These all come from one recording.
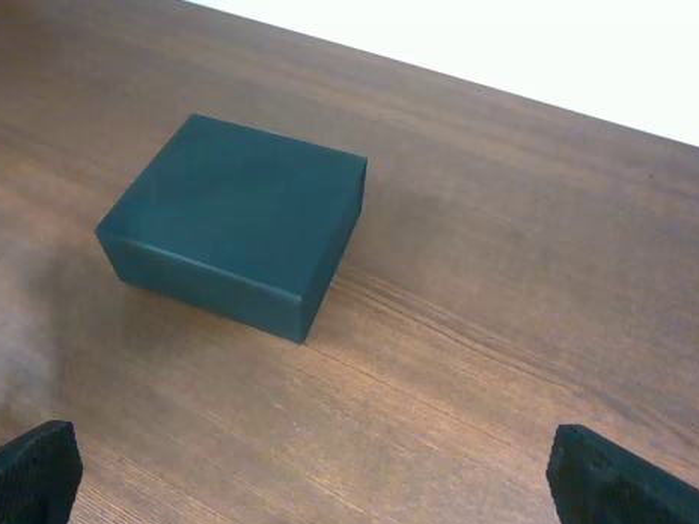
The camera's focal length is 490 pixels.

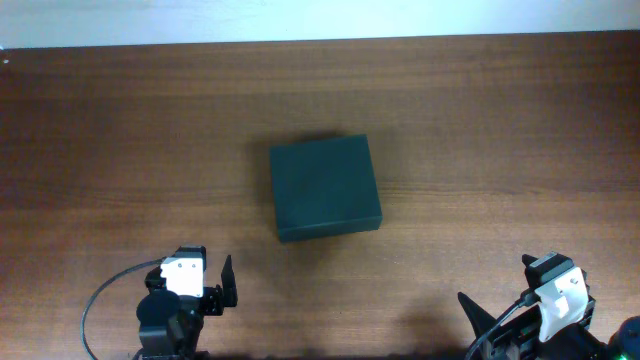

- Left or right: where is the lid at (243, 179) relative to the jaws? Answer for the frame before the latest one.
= left
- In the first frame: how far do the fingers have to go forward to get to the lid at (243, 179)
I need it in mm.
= 400
